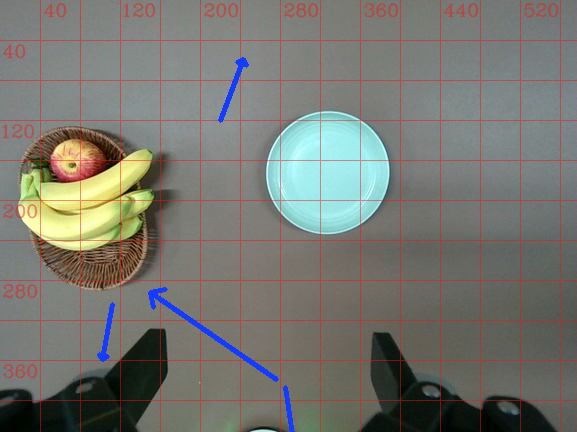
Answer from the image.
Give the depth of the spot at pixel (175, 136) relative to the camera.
586 mm.

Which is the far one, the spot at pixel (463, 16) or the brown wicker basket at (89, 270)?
The brown wicker basket at (89, 270).

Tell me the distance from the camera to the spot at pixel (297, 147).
580 mm.

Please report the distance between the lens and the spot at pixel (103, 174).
530 mm.

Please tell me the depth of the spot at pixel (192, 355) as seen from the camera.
670 mm.

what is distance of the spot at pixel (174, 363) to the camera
675 mm.

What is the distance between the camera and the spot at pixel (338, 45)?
549 mm.

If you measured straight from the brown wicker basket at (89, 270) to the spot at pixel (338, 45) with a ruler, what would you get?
575 mm.

